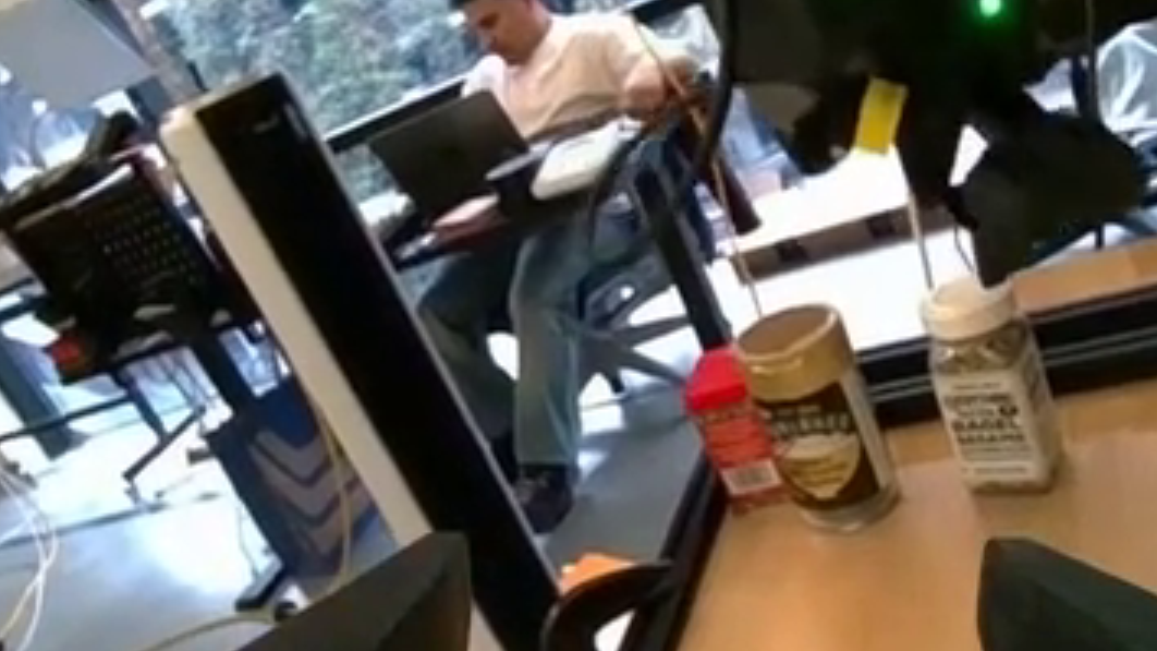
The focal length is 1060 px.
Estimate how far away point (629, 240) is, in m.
2.515
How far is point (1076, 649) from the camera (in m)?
0.085
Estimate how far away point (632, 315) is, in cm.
286.3
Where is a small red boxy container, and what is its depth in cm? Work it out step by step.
Location: (714, 394)
Edge pixels: (702, 362), (764, 506)
Size in the image = sqrt((764 - 702)^2 + (506 - 362)^2) = 157 px
Actual size ≈ 9.0 cm
Depth = focal length * actual size / size in the image = 1060 * 9.0 / 157 = 60.8 cm
